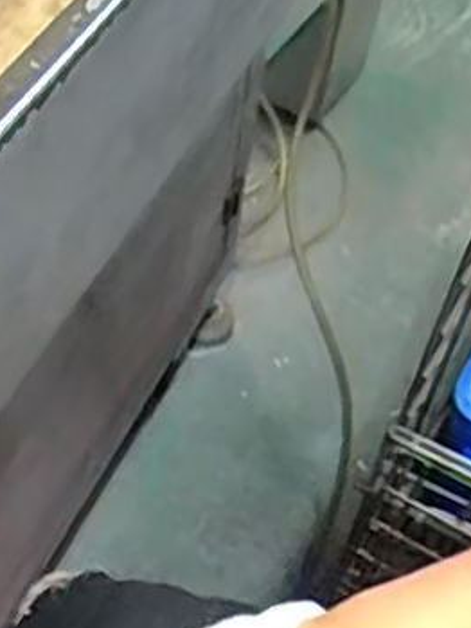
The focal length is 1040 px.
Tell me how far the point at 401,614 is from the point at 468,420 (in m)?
0.431

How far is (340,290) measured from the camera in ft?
4.609

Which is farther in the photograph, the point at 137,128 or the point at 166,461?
the point at 166,461

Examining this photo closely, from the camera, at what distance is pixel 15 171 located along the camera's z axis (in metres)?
0.362

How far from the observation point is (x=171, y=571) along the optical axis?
1180mm

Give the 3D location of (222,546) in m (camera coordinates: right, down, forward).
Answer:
(-0.016, 0.259, 1.186)

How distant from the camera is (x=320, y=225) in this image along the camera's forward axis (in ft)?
4.840

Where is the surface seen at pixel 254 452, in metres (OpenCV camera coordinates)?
(0.022, 0.163, 1.246)

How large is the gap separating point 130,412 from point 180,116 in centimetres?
55.3

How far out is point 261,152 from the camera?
1.558m

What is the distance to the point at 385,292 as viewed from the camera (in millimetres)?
1470

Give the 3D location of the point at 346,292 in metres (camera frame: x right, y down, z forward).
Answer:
(0.147, -0.030, 1.407)

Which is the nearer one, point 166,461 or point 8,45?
point 8,45

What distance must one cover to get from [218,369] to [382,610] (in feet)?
3.243

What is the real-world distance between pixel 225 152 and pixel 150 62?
21.26 inches

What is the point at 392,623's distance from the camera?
336 millimetres

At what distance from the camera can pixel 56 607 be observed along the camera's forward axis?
2.037ft

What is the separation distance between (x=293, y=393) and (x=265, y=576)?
0.789ft

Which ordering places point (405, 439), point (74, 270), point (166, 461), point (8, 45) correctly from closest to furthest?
point (8, 45), point (74, 270), point (405, 439), point (166, 461)

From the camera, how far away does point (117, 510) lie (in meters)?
1.223

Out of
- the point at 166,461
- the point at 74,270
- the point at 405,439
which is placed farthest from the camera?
the point at 166,461

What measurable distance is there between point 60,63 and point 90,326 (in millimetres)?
530

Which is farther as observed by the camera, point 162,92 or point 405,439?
point 405,439
